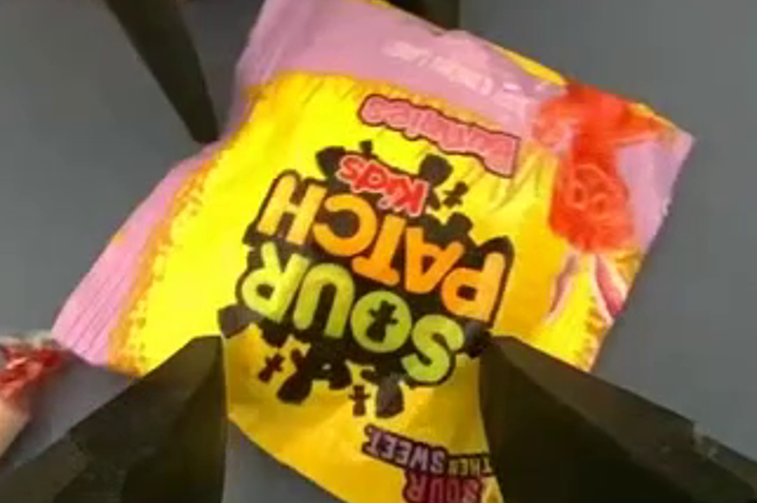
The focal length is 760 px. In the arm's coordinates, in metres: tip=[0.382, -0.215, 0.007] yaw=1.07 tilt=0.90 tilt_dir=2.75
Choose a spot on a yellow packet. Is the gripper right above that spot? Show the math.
Yellow packet: pixel (384, 269)
Going straight down, the gripper lands at: (353, 385)
Error right in the picture ≈ 0.006 m
Error up in the picture ≈ 0.015 m
Picture right, in the arm's axes = (cos(yaw), sin(yaw)) = (cos(1.07), sin(1.07)) = (0.480, 0.877)
Picture up, in the arm's axes = (-sin(yaw), cos(yaw)) = (-0.877, 0.480)
Move = error right × picture right + error up × picture up = 0.006 × (0.480, 0.877) + 0.015 × (-0.877, 0.480) = (-0.010, 0.012) m
Goal = tip + move = (0.382, -0.215) + (-0.010, 0.012) = (0.372, -0.203) m
Length of the move = √((-0.010)² + 0.012²) = 0.016 m
Lined up (within 0.02 m)? 0.016 < 0.02, so yes
